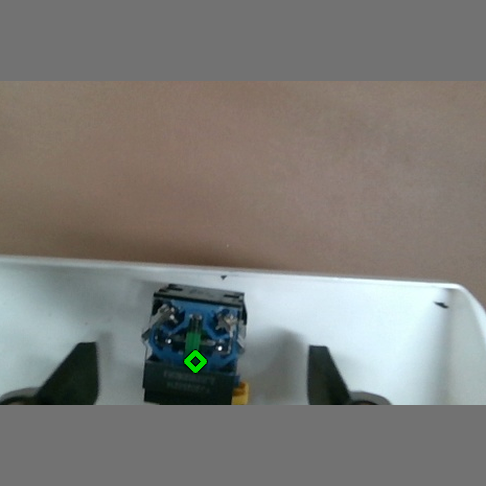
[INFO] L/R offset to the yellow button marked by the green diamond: 0.3 cm left
